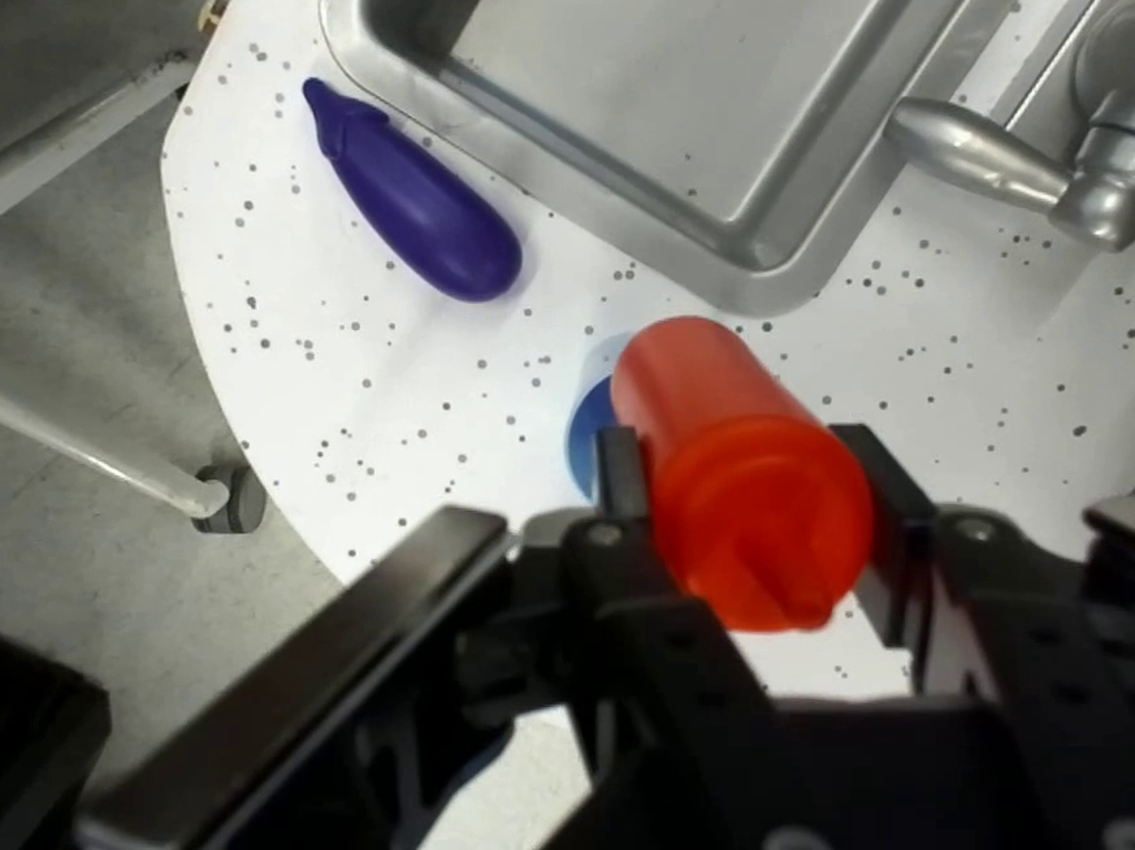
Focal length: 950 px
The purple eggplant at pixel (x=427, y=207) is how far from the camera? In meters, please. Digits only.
0.285
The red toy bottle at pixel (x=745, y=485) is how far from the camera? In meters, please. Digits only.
0.140
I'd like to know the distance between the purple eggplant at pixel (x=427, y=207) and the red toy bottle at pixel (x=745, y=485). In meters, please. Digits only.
0.175
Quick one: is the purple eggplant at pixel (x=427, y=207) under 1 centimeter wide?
no
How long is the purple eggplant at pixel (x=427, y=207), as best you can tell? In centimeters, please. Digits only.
7.9
